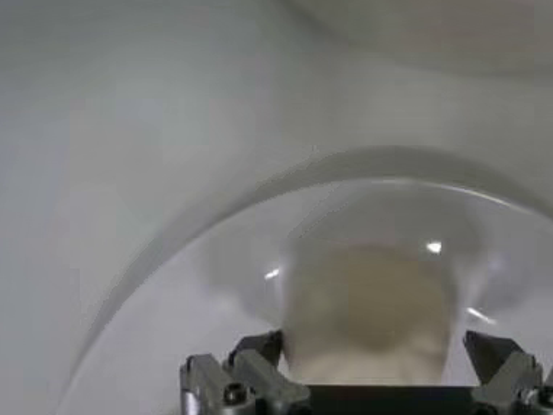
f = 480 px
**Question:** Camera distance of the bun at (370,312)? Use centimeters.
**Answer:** 24.5 centimeters.

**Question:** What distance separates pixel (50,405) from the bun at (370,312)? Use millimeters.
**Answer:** 169 millimeters.

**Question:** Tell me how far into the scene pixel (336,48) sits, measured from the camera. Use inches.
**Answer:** 10.5 inches.

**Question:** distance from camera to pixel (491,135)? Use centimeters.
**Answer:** 24.5 centimeters.

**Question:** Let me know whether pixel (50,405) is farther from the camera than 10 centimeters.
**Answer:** Yes.

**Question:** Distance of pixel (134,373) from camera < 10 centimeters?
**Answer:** No.

